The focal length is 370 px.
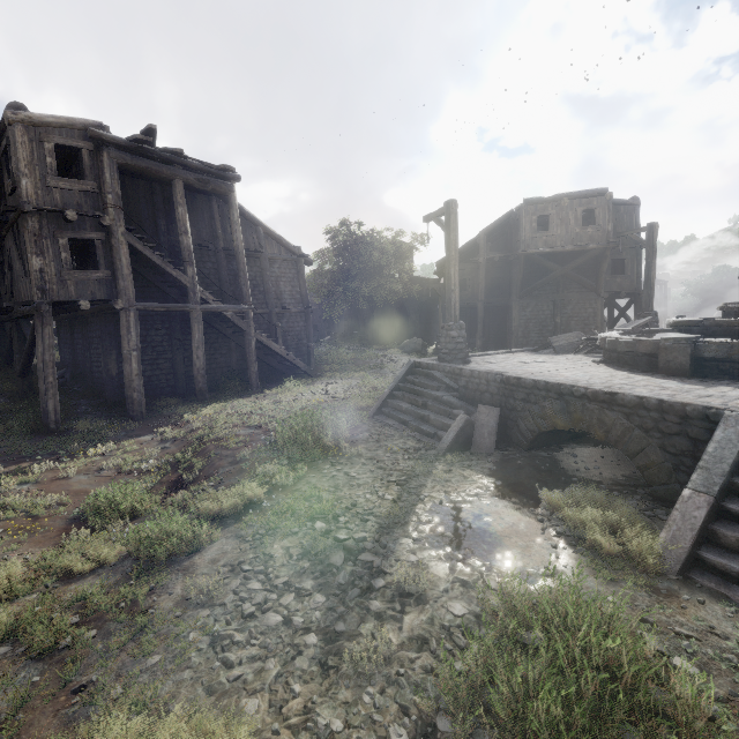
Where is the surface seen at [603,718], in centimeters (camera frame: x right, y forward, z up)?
(159, 251, -237)

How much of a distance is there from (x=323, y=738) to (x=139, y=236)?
1486 centimetres

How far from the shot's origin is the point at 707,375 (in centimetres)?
746

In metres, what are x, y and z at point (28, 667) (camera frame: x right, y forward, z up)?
(-3.12, 3.38, -2.73)

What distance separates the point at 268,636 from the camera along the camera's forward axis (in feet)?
11.7

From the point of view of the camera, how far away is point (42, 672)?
3.33 meters

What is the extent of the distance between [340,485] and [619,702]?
4744 mm

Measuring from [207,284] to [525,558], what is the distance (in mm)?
16963

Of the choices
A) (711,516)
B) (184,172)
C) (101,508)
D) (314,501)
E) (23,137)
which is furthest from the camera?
(184,172)

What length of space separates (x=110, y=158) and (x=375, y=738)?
16153 mm

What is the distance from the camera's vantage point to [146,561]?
4914 mm

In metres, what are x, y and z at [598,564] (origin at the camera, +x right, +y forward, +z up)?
(2.67, 4.31, -2.27)

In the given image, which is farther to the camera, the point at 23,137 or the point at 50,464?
the point at 23,137

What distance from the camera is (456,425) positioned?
828 centimetres

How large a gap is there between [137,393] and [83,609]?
1032 cm

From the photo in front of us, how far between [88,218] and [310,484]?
11963mm

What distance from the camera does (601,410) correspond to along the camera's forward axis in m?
6.33

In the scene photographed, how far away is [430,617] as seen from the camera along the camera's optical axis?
3.72 meters

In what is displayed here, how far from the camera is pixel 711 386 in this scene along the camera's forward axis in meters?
6.64

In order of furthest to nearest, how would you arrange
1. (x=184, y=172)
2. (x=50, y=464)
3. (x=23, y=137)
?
(x=184, y=172) → (x=23, y=137) → (x=50, y=464)

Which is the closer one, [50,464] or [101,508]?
[101,508]

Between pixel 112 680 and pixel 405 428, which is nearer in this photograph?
pixel 112 680

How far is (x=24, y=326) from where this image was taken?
1366 centimetres
